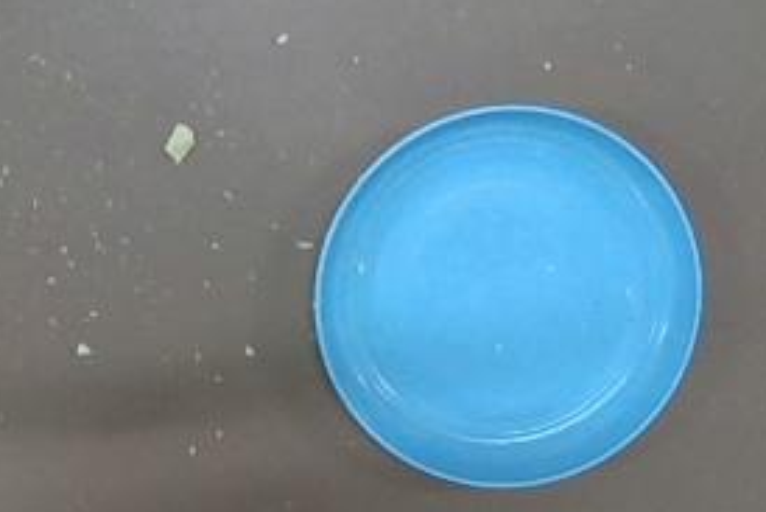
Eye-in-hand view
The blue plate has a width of 7.8 inches.
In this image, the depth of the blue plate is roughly 22.5 inches.
